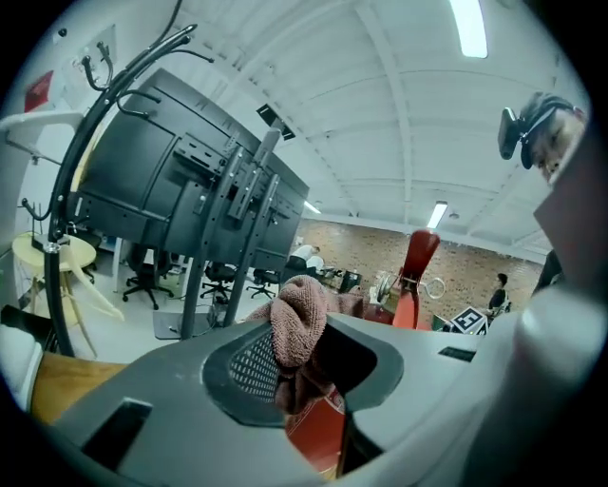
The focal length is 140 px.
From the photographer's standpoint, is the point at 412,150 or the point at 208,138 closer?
the point at 208,138

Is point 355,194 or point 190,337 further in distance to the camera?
point 355,194

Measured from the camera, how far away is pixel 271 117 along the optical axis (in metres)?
0.638

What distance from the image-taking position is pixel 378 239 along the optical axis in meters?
3.751

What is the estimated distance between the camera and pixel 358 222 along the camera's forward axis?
416.7 centimetres

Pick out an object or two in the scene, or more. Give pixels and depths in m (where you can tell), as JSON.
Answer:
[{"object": "handle", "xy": [418, 262]}, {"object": "cloth", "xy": [300, 323], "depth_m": 0.084}]

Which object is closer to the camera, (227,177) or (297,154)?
(227,177)

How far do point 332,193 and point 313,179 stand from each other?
699mm

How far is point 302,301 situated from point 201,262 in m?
0.529

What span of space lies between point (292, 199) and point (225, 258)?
58.5 cm

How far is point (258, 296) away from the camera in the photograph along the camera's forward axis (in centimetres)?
274.5

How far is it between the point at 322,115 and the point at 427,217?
3351 millimetres

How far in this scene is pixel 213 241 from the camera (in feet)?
1.891

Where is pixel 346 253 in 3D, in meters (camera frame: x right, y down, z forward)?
(1.390, 0.461, 4.146)

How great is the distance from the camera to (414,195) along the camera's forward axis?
2398mm

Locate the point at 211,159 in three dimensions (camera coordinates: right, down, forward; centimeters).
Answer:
(-34.2, -30.5, 46.4)

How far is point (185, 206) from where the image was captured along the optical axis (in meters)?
0.471

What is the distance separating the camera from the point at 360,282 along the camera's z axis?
12.048 ft
